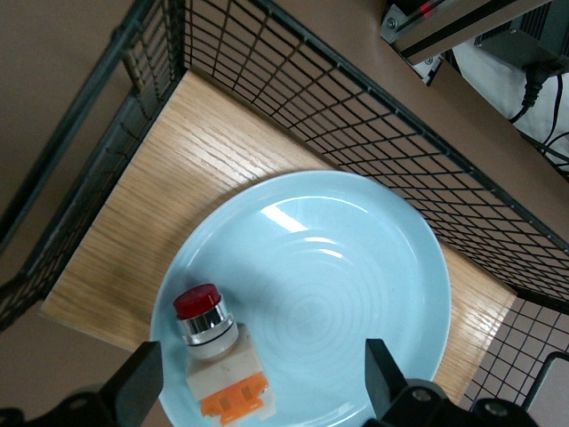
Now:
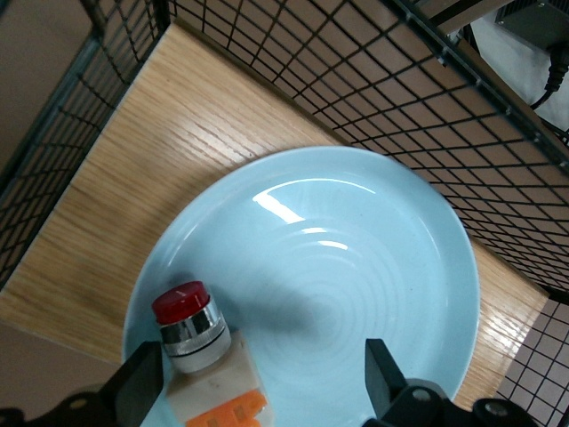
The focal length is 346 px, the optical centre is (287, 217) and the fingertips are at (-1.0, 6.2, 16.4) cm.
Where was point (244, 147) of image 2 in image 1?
[248, 170]
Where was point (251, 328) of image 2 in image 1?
[254, 323]
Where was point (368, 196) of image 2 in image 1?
[354, 210]
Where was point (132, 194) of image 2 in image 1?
[155, 212]
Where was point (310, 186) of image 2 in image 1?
[304, 202]
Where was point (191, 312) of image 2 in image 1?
[205, 309]
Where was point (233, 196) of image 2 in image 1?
[240, 211]
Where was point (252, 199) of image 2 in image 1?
[255, 214]
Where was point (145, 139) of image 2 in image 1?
[165, 165]
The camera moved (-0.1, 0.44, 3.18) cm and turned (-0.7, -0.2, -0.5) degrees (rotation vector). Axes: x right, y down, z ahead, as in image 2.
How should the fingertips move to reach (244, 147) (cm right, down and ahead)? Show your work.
In image 1: (248, 170)
Lens distortion: small
Corrected for the turn = (248, 170) rotated by (0.7, 0.2, 0.5) degrees = (250, 165)
Disparity in y = 165 - 147 = 18 px
Pixels from centre = 165 - 217 = -52 px
Depth = (focal length * move down - pixels from centre * move ahead) / disparity = (346 * 0.44 - (-52) * 3.18) / 18 = (152.24 - (-165.36)) / 18 = 317.6 / 18 = 17.6 cm
Right of the camera = (x - centre x) * depth / focal length = (244 - 287) * 17.6 / 346 = -2.2 cm
Down from the camera = (y - centre y) * depth / focal length = (147 - 217) * 17.6 / 346 = -3.6 cm
From the fingertips = (right, down, depth) - fingertips = (-2.2, -3.6, 17.6) - (-1.0, 6.2, 16.4) = (-1.2, -9.8, 1.2) cm
Would the fingertips close on that exact spot? no
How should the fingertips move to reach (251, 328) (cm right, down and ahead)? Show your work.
In image 1: (254, 323)
Lens distortion: small
Corrected for the turn = (254, 323) rotated by (0.7, 0.2, 0.5) degrees = (254, 318)
Disparity in y = 318 - 328 = -10 px
Pixels from centre = 318 - 217 = 101 px
Depth = (focal length * move down - pixels from centre * move ahead) / disparity = (346 * 0.44 - 101 * 3.18) / (-10) = (152.24 - 321.18) / (-10) = -168.94 / (-10) = 16.9 cm
Right of the camera = (x - centre x) * depth / focal length = (251 - 287) * 16.9 / 346 = -1.8 cm
Down from the camera = (y - centre y) * depth / focal length = (328 - 217) * 16.9 / 346 = 5.4 cm
From the fingertips = (right, down, depth) - fingertips = (-1.8, 5.4, 16.9) - (-1.0, 6.2, 16.4) = (-0.8, -0.8, 0.5) cm
Would the fingertips close on that exact spot? maybe
